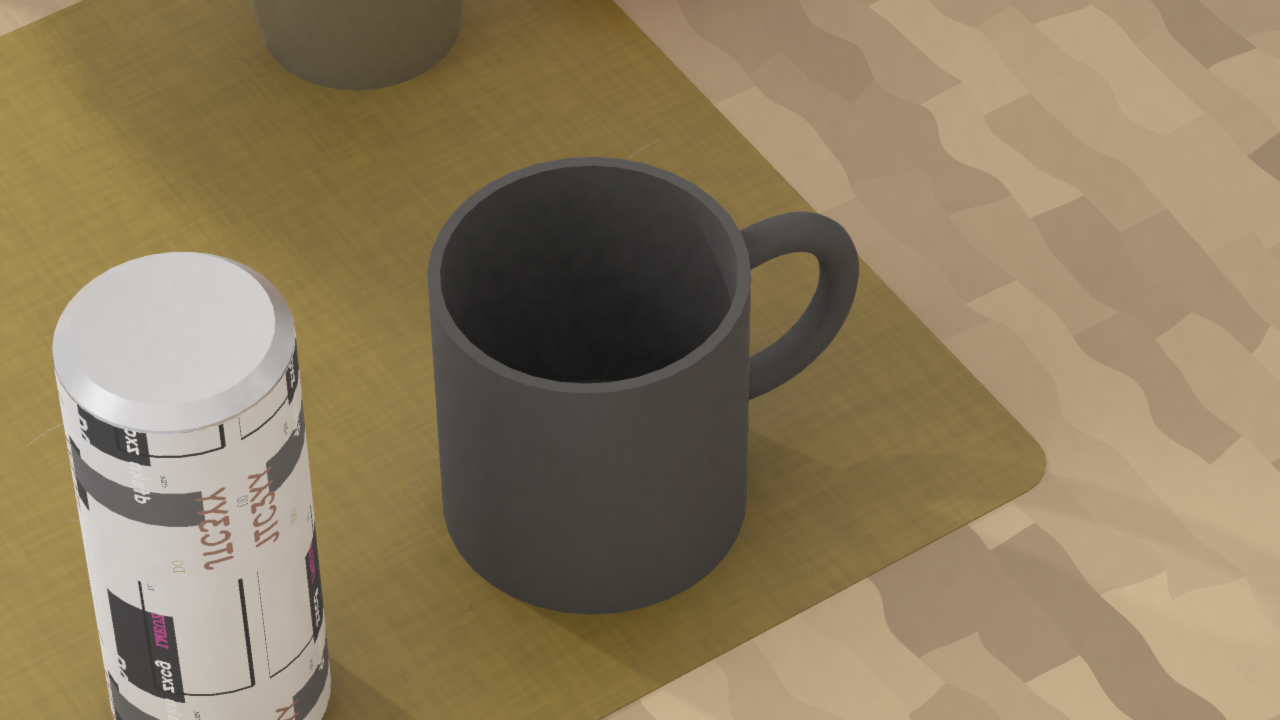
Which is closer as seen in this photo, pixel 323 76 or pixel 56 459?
pixel 56 459

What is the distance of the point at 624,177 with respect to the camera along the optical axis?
3.374 ft

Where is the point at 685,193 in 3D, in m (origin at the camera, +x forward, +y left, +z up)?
(1.022, -0.011, 0.040)

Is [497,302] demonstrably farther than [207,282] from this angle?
Yes

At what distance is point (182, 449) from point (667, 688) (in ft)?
0.542

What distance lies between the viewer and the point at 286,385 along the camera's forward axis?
0.923m

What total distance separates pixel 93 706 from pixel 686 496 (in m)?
0.152

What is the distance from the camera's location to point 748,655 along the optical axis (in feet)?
3.381

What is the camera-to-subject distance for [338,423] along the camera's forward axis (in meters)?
1.081

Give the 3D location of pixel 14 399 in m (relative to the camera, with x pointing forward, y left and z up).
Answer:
(1.087, 0.161, -0.010)

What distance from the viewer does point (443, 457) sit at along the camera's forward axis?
1035 mm

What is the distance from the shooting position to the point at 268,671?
97.8 cm

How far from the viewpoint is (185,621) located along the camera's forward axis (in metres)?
0.956

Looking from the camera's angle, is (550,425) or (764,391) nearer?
(550,425)

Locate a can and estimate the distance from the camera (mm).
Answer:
[194,491], 923 mm

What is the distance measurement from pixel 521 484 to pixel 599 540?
0.025 m

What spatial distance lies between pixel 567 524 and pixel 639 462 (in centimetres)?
2.7

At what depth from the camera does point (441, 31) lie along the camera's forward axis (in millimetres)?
1159
